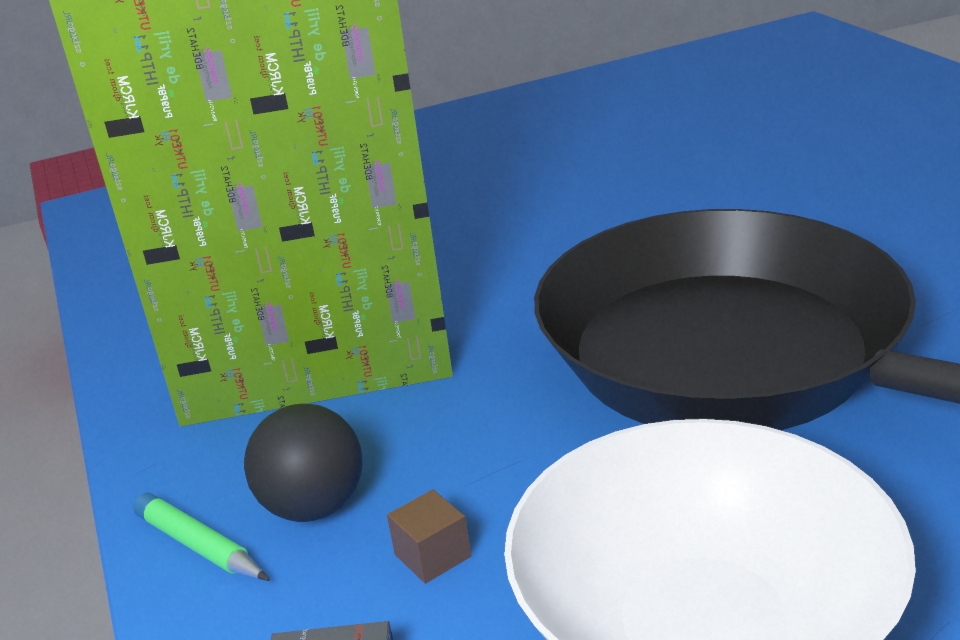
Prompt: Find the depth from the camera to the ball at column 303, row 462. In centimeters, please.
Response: 61.0 centimetres

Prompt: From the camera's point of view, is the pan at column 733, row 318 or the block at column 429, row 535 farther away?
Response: The pan

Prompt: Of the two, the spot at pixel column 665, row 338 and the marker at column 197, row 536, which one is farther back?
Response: The spot at pixel column 665, row 338

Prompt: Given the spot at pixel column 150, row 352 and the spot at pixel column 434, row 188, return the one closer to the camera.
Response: The spot at pixel column 150, row 352

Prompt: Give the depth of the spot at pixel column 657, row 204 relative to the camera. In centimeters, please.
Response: 95.0 centimetres

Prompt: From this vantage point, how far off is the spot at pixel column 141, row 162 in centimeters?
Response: 65.2 centimetres

